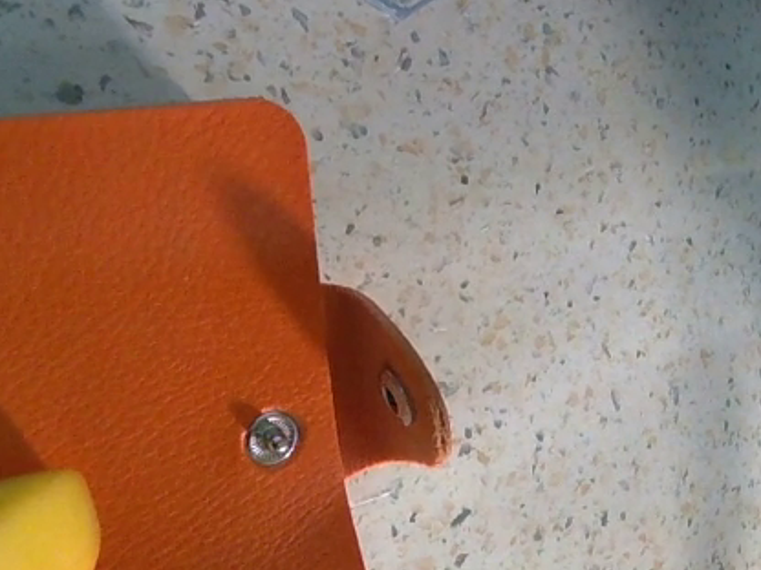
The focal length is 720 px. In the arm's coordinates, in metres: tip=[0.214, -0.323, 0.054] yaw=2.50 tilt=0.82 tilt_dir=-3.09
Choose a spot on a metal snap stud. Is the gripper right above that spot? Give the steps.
Metal snap stud: at (275, 433)
Spot straight below the gripper: (355, 478)
Gap right in the image ≈ -0.012 m
Gap up in the image ≈ 0.008 m
Image right, in the arm's axes = (cos(yaw), sin(yaw)) = (cos(2.50), sin(2.50)) = (-0.801, 0.598)
Image up, in the arm's axes = (-sin(yaw), cos(yaw)) = (-0.598, -0.801)
Move = gap right · image right + gap up · image up = -0.012 · (-0.801, 0.598) + 0.008 · (-0.598, -0.801) = (0.005, -0.014) m
Goal = tip + move = (0.214, -0.323) + (0.005, -0.014) = (0.219, -0.337) m
Distance to move = √(0.005² + (-0.014)²) = 0.015 m
Lined up (within 0.02 m)? 0.015 < 0.02, so yes
